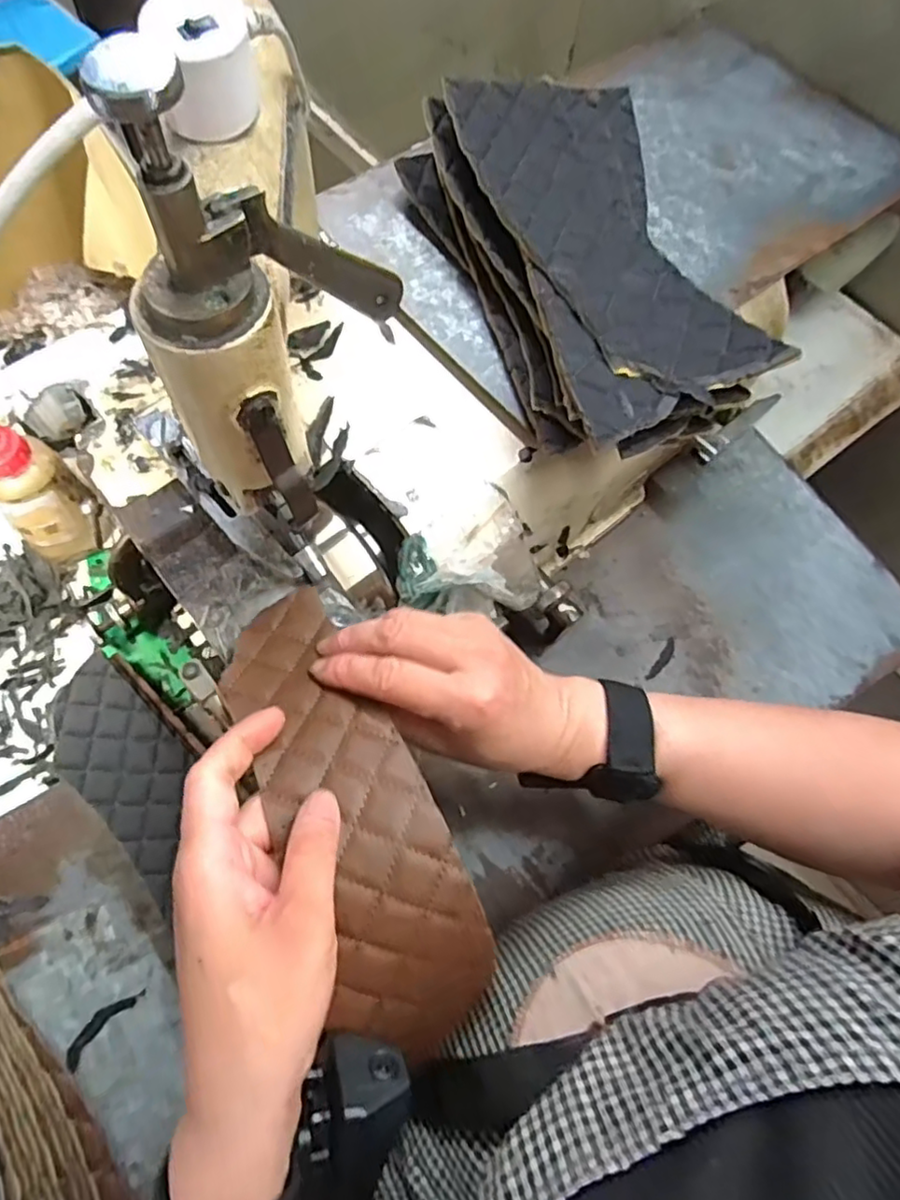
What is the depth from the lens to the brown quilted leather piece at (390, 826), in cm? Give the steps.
Opposite edges: (286, 596), (433, 1053)
Physical size across the line of sight ≈ 22.7 cm
Size in pixels = √((433 − 286)² + (1053 − 596)²) = 480 px
Focal length ≈ 650 px
Distance = focal length × physical size / size in pixels = 650 × 22.7 / 480 = 30.7 cm
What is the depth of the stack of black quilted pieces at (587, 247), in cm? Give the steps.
Opposite edges: (449, 81), (672, 429)
Physical size across the line of sight ≈ 24.6 cm
Size in pixels = √((672 − 449)² + (429 − 81)²) = 413 px
Distance = focal length × physical size / size in pixels = 650 × 24.6 / 413 = 38.7 cm
